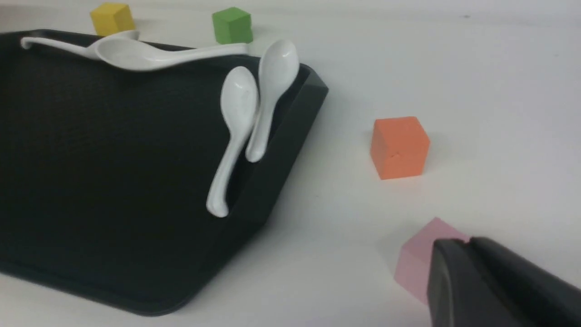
is the spot at (331, 310) further away than 0.5 metres from cam
Answer yes or no.
=> no
Tell me how far into the scene the spot at (297, 165) sits, measured from the camera. [meters]
=> Depth: 0.349 metres.
Find the real distance, not the image one, between the spot at (219, 151) and the spot at (331, 310). [meters]
=> 0.177 metres
Distance of the spot at (253, 84) from the lens? [meters]
=> Looks like 0.387 metres.
